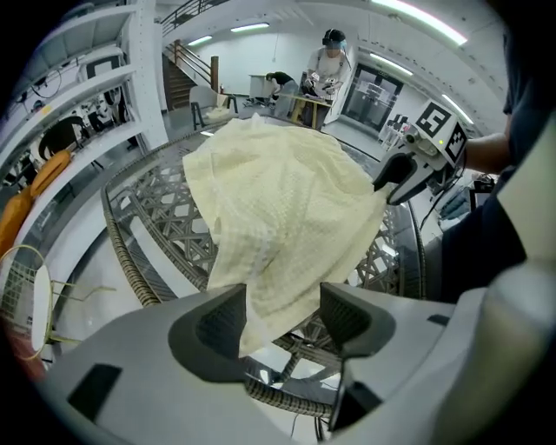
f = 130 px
The pants at x=286, y=201 lies at a distance from the workbench at x=311, y=100 of about 140 centimeters.
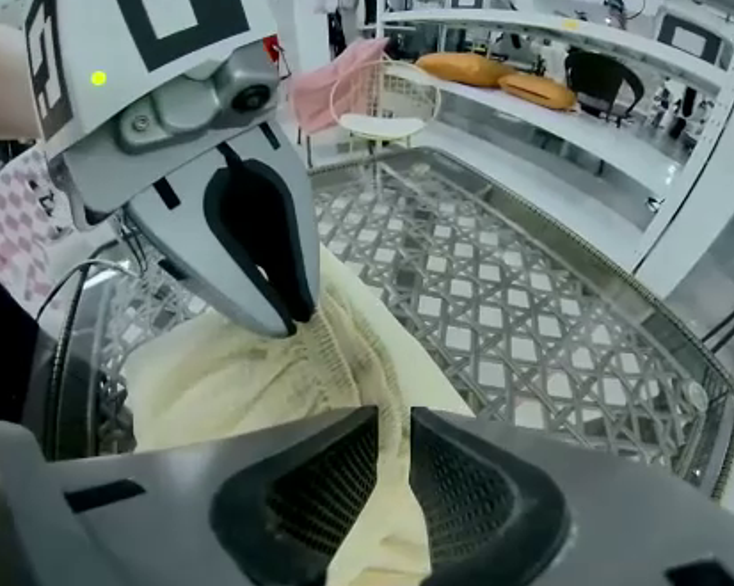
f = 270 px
The pants at x=224, y=375 lies at a distance from pixel x=615, y=180 of about 203 centimeters.
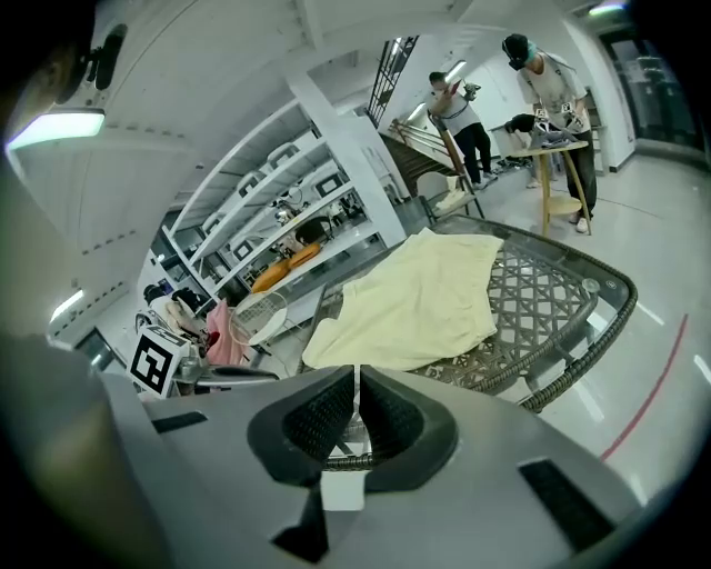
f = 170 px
The pants at x=417, y=300 lies at a distance from pixel x=273, y=329 of about 122 centimeters.
